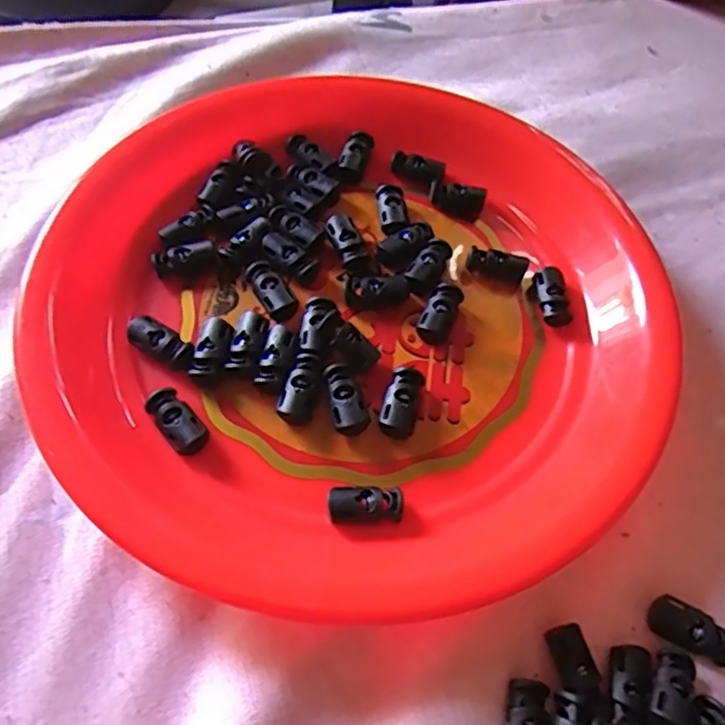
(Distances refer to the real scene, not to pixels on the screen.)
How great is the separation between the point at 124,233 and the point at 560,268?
0.654 feet

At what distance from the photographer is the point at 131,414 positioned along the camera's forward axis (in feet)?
0.792

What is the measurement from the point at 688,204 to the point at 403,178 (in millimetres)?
154

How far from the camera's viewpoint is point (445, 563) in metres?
0.211

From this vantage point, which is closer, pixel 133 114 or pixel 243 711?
pixel 243 711

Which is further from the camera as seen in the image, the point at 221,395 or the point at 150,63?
the point at 150,63

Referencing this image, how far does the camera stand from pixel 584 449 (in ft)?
0.788

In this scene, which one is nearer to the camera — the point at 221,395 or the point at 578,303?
the point at 221,395

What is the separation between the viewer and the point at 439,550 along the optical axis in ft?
0.714

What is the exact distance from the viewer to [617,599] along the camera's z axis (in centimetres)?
22.9

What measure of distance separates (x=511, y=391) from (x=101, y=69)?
0.914 feet

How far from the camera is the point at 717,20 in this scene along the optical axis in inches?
16.81

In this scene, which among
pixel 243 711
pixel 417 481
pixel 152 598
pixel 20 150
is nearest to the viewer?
pixel 243 711

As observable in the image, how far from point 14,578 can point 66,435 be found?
0.051 metres

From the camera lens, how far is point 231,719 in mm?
197

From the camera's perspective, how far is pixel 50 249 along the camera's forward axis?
26.1 centimetres

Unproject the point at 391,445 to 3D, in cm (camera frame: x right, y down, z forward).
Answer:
(1.1, 3.3, 24.7)

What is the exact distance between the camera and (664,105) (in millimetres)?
371

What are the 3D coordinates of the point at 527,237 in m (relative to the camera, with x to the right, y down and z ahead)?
(0.080, -0.060, 0.304)

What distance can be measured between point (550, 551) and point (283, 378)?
116 mm

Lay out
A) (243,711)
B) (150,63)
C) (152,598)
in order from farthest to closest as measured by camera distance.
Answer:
1. (150,63)
2. (152,598)
3. (243,711)

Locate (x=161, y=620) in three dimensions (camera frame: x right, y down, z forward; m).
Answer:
(-0.068, 0.088, 0.214)

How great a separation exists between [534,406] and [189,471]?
0.462 ft
